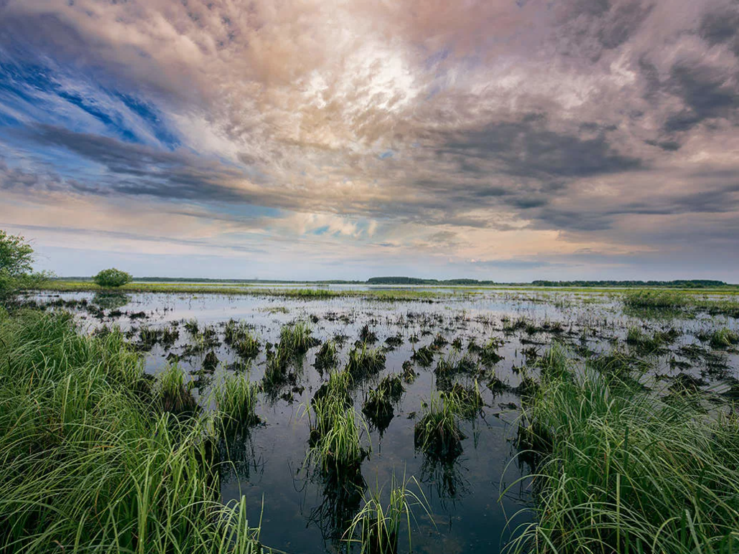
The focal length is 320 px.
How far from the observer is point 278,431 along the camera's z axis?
8.69 metres

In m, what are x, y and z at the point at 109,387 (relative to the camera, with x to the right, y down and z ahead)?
(-5.14, 2.20, 6.21)

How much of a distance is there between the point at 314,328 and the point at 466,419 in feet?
53.7

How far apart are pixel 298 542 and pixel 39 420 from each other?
14.6ft

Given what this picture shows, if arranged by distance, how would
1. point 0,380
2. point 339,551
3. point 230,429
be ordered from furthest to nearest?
point 230,429 > point 0,380 > point 339,551

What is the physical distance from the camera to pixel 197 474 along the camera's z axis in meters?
5.89

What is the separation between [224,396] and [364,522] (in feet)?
18.5

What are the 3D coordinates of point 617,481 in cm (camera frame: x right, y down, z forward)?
(254, 212, 334)

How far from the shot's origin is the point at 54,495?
3.61m

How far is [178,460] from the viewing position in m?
4.33

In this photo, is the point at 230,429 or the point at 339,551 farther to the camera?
the point at 230,429

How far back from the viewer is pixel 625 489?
13.7ft

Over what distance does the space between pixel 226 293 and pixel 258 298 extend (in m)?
10.7

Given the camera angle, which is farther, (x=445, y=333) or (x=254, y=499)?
(x=445, y=333)

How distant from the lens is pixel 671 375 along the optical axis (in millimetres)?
13832

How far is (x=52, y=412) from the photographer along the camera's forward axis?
4.94 m

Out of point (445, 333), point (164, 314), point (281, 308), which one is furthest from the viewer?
point (281, 308)

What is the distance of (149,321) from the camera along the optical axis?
2539 cm

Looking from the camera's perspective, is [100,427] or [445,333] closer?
[100,427]

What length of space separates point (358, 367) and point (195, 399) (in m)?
6.31

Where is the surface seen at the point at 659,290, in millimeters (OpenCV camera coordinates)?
(58728, 3083, 66291)

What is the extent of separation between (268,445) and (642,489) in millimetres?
7290

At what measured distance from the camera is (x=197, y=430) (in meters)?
4.99
